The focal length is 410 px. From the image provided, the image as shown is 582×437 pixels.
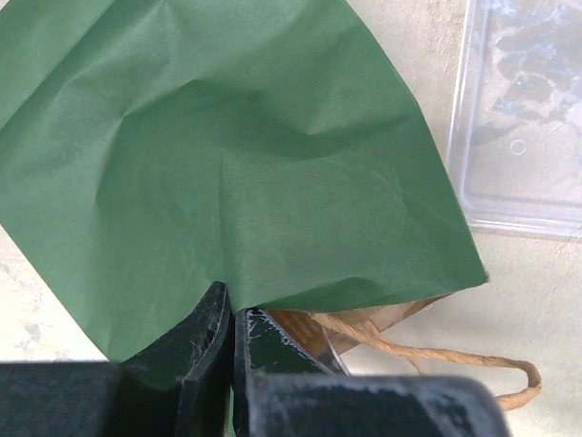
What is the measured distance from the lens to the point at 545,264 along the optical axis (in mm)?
312

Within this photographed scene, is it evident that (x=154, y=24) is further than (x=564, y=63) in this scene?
No

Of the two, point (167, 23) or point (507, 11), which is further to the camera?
point (507, 11)

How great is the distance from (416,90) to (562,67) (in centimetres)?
9.7

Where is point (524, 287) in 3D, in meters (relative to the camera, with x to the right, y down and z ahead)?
(0.170, 0.051, 0.314)

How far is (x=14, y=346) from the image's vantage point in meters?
0.355

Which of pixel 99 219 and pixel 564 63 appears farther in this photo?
pixel 564 63

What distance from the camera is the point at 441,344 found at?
1.061 ft

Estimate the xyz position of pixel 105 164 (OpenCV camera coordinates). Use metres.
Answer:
(-0.094, -0.027, 0.200)

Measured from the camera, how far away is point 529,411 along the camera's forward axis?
0.323 metres

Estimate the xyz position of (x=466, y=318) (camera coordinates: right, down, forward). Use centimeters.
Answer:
(13.1, 7.6, 32.0)

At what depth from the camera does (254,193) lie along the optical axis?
5.79 inches

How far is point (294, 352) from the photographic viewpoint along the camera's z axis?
0.086 m

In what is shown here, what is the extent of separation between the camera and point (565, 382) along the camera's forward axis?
0.318 meters

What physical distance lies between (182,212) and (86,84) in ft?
0.325

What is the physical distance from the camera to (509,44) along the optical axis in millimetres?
299

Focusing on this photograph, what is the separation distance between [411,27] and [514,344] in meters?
0.246

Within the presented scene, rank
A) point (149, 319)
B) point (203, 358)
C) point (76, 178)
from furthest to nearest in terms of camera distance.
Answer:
point (76, 178), point (149, 319), point (203, 358)

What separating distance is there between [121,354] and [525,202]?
28.6cm

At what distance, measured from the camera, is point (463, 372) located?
0.324 meters

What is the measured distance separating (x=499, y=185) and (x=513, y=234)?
37mm

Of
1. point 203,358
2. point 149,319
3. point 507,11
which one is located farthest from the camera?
point 507,11

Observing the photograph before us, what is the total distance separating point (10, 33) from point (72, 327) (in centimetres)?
24.1
